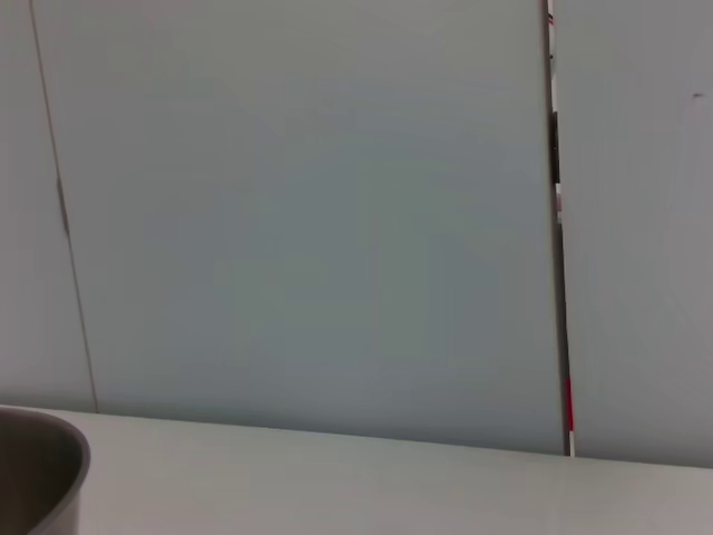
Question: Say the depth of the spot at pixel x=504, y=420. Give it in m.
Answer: 0.455

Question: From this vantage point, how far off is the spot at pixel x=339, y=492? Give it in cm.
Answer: 40.8

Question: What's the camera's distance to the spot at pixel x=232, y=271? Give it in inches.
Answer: 20.3

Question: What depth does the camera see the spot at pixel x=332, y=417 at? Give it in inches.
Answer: 20.0

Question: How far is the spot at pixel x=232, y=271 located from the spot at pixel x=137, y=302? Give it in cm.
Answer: 9.9

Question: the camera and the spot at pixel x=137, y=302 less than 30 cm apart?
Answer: No.

